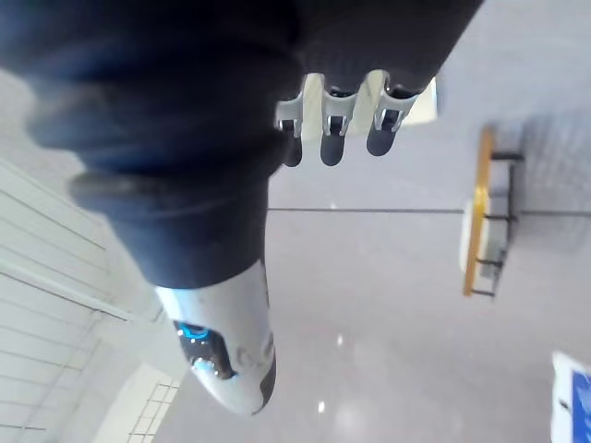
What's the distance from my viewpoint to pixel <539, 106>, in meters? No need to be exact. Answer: 0.31 meters
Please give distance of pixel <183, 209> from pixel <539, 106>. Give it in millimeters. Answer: 425 millimeters
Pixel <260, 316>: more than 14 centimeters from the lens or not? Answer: No
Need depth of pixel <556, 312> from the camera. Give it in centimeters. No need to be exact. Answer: 60 centimeters
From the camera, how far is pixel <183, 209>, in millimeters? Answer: 58 millimeters
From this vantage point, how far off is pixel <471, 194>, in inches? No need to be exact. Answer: 18 inches
